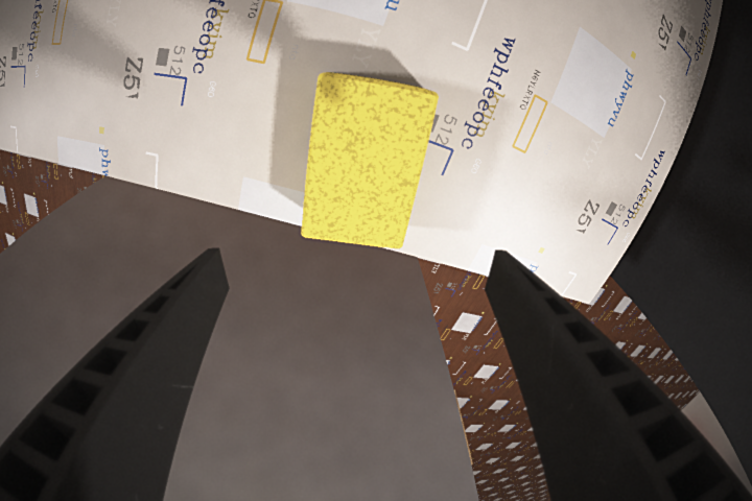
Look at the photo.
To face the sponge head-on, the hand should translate 4 mm to the right and 17 mm up.
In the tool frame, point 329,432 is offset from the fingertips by 41 mm to the left, 339 mm down and 112 mm forward.
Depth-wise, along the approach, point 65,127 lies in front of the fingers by 110 mm.
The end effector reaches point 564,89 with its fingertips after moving 140 mm to the right, 66 mm up and 114 mm forward.
